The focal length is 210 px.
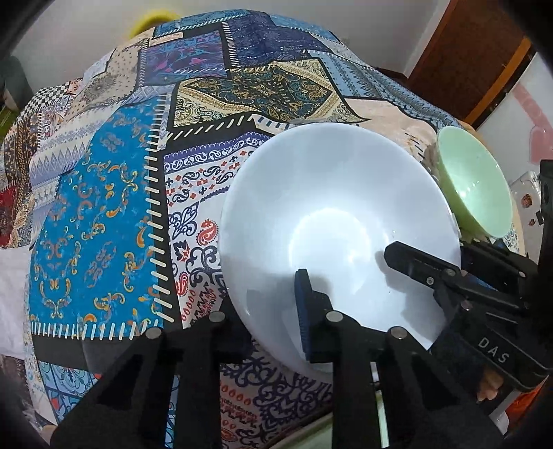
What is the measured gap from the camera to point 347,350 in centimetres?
5.8

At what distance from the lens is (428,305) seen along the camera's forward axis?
0.104 m

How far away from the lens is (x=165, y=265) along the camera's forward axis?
5.25 inches

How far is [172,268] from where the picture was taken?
13.2cm

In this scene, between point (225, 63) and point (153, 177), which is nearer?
point (153, 177)

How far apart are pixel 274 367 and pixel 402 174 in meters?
0.149

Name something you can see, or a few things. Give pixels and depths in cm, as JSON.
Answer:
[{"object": "white bowl", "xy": [332, 221], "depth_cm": 14.5}]

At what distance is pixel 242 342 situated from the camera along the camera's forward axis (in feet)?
0.229

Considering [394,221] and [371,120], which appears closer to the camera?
[394,221]

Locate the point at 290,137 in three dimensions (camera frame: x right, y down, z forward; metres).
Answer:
(0.008, -0.049, 0.114)

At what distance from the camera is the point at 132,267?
0.425ft

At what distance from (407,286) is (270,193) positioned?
0.114 meters

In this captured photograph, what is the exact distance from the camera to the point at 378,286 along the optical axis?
0.132 metres

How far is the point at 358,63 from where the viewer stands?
0.345m

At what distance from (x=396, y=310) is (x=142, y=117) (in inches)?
11.75

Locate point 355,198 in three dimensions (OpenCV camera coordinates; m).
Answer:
(0.057, -0.018, 0.147)

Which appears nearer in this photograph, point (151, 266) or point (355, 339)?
point (355, 339)

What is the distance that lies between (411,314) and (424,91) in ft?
7.268
